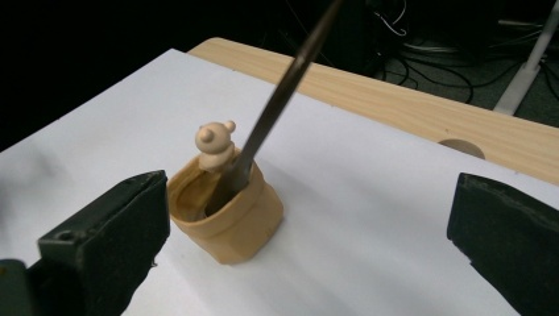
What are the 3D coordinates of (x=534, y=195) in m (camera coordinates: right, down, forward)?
(0.210, 0.031, 0.234)

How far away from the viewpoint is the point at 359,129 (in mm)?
327

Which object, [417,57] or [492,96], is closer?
[492,96]

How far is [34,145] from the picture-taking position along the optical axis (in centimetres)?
45.8

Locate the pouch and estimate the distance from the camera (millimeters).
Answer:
(227,212), 200 millimeters

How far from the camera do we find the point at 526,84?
1.196 metres

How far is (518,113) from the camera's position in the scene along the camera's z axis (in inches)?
44.55

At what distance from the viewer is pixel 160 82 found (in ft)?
1.659

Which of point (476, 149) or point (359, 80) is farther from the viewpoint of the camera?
point (359, 80)

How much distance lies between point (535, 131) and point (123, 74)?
1159 millimetres

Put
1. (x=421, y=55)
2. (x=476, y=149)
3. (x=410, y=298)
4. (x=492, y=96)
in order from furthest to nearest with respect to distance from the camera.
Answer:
1. (x=421, y=55)
2. (x=492, y=96)
3. (x=476, y=149)
4. (x=410, y=298)

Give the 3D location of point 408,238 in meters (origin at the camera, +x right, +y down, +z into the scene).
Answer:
(0.106, 0.066, 0.234)

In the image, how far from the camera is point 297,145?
33.1 cm

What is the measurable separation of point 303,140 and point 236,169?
17.6 cm

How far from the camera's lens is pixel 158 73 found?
533 millimetres

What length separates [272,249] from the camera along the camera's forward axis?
0.832 ft

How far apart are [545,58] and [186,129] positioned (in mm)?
1658

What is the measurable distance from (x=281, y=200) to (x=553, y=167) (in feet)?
0.850
